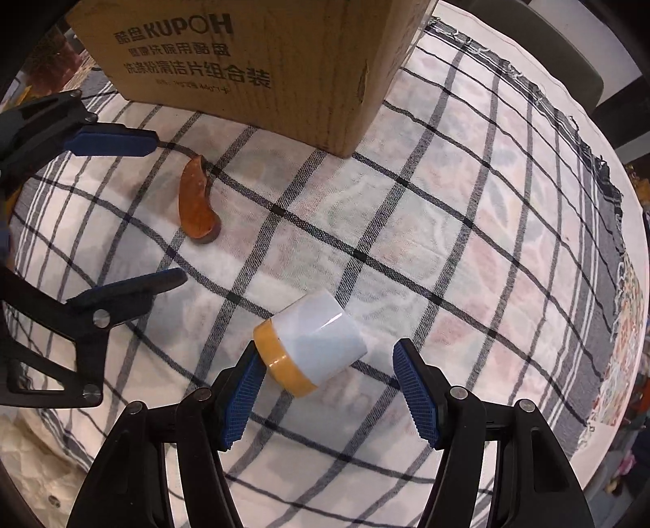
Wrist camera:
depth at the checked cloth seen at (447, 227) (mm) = 147
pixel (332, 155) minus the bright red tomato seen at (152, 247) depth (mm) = can't see any bright red tomato
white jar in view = yes
